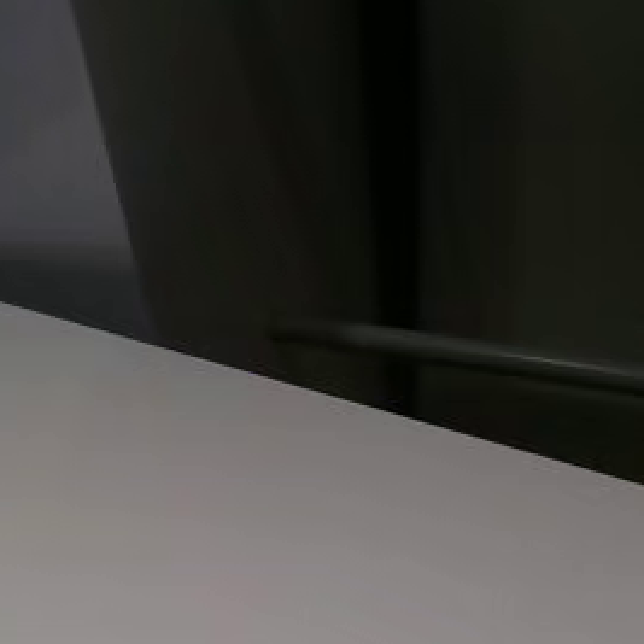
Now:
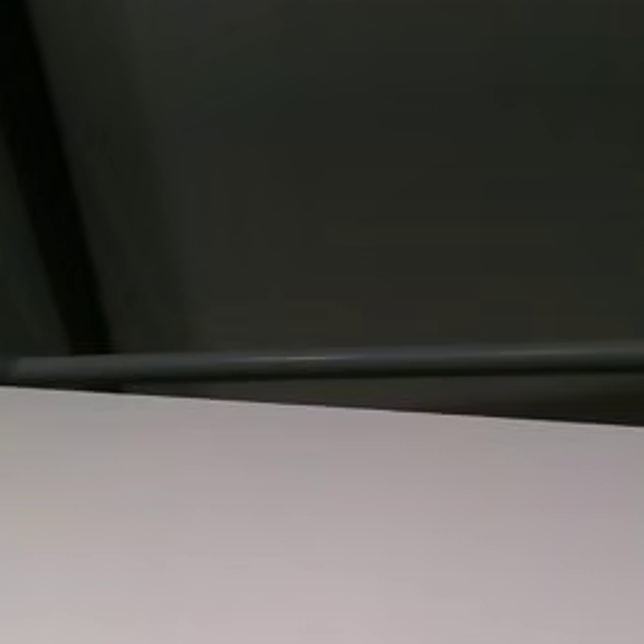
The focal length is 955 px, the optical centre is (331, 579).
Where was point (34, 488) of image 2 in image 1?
[445, 566]
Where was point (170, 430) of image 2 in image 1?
[579, 524]
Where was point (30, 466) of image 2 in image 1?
[437, 536]
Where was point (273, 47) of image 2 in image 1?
out of view
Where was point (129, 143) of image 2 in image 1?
[498, 121]
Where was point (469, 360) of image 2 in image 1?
out of view
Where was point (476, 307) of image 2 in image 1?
out of view
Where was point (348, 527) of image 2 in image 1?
out of view
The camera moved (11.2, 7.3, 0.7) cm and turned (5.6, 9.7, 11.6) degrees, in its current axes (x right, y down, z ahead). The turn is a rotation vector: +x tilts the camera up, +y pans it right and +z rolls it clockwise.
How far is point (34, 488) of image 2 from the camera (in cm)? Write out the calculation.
Match in image 1: (445, 566)
Lens distortion: small
Corrected for the turn = (445, 566) rotated by (-5.6, -9.7, -11.6) degrees = (288, 653)
Parallax in x = 288 - 34 = 254 px
Pixels from centre = 288 - 331 = -43 px
Depth = (focal length · move right - pixels from centre · move ahead) / parallax = (955 · 11.2 - (-43) · 0.7) / 254 = (10696 - (-30.1)) / 254 = 10726.1 / 254 = 42.2 cm
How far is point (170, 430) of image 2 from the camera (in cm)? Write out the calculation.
Match in image 1: (579, 524)
Lens distortion: small
Corrected for the turn = (579, 524) rotated by (-5.6, -9.7, -11.6) degrees = (406, 586)
Parallax in x = 406 - 170 = 236 px
Pixels from centre = 406 - 331 = 75 px
Depth = (focal length · move right - pixels from centre · move ahead) / parallax = (955 · 11.2 - 75 · 0.7) / 236 = (10696 - 52.5) / 236 = 10643.5 / 236 = 45.1 cm
